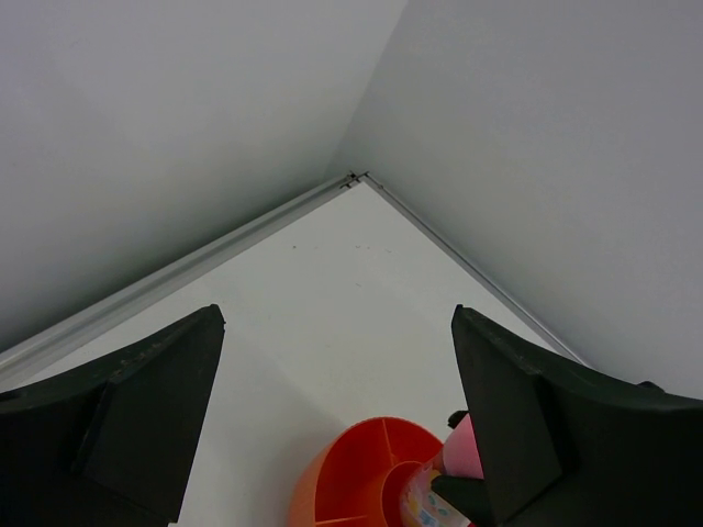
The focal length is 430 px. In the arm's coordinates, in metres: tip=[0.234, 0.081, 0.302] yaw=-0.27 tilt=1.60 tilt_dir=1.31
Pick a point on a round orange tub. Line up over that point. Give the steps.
Round orange tub: pixel (349, 488)
Where the gripper would land: (193, 509)
Offset right in the picture ≈ 0.117 m
Offset up in the picture ≈ 0.016 m
Picture right, in the arm's axes = (cos(yaw), sin(yaw)) = (cos(-0.27), sin(-0.27)) = (0.964, -0.267)
Picture up, in the arm's axes = (-sin(yaw), cos(yaw)) = (0.267, 0.964)
Move = offset right × picture right + offset up × picture up = 0.117 × (0.964, -0.267) + 0.016 × (0.267, 0.964) = (0.117, -0.016) m
Target = tip + move = (0.234, 0.081) + (0.117, -0.016) = (0.351, 0.065) m
Length of the move = √(0.117² + (-0.016)²) = 0.118 m
Already lined up (within 0.02 m)? 0.118 ≥ 0.02, so no
